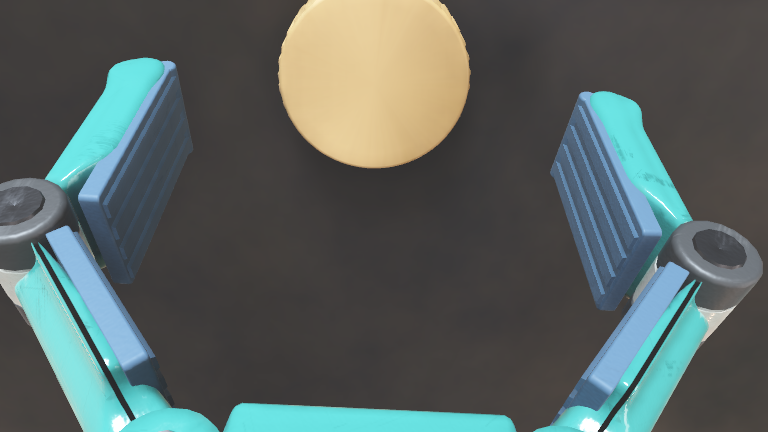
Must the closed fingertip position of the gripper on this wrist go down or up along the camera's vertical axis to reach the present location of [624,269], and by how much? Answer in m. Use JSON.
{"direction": "down", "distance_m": 0.031}

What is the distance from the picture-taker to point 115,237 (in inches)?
4.05

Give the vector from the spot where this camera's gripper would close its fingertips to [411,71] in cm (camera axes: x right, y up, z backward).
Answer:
(0.9, 1.7, -1.5)

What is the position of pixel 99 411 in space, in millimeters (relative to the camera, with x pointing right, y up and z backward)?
(-38, -26, -77)

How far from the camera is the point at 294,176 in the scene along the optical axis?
0.18m

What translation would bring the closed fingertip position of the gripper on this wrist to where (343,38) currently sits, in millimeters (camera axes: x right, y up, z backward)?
(-9, 24, -11)

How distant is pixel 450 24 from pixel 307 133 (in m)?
0.05

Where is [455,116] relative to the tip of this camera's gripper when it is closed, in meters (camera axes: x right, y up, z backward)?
(0.021, 0.006, -0.022)

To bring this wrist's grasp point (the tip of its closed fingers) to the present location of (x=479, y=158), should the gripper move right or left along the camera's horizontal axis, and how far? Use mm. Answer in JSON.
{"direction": "right", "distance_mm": 32}

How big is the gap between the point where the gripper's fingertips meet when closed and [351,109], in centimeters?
2.3

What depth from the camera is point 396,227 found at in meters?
0.19

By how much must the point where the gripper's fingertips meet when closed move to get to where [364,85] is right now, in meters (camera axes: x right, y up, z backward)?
(-0.004, 0.013, -0.017)

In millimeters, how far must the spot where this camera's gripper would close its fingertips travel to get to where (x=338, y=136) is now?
27

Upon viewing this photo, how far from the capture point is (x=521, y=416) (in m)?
0.24

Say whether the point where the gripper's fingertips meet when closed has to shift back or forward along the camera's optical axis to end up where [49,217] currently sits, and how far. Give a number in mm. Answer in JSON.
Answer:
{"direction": "back", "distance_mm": 45}

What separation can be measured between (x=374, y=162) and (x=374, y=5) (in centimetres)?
4.3

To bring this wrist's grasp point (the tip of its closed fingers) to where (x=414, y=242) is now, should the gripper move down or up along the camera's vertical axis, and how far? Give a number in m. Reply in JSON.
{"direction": "down", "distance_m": 0.030}

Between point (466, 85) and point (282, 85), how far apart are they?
4.9 cm

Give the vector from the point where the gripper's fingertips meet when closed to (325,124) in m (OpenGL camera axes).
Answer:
(-0.015, 0.004, -0.022)

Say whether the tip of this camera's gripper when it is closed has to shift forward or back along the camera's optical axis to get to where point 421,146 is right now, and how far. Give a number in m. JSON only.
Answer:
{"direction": "forward", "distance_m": 0.026}
